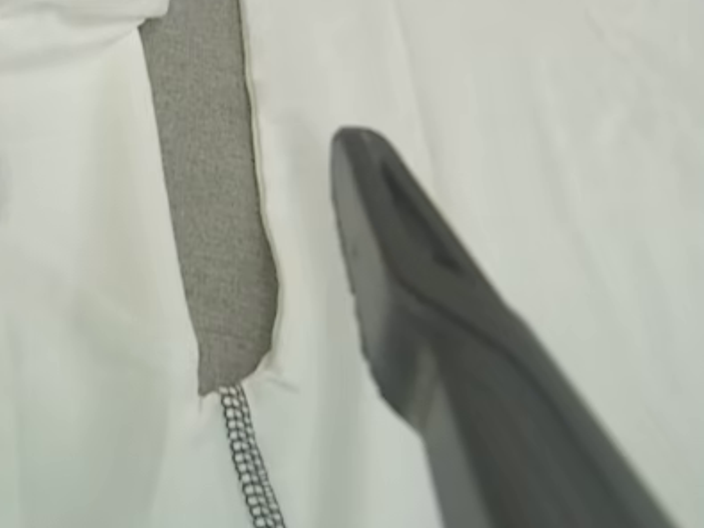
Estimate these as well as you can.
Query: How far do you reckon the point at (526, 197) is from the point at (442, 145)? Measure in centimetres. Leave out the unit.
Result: 3.4
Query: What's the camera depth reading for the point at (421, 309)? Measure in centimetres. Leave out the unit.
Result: 8.5
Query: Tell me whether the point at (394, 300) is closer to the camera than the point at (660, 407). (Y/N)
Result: Y.
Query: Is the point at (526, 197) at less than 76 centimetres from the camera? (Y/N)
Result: Y.
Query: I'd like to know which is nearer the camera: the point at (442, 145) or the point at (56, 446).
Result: point at (56, 446)
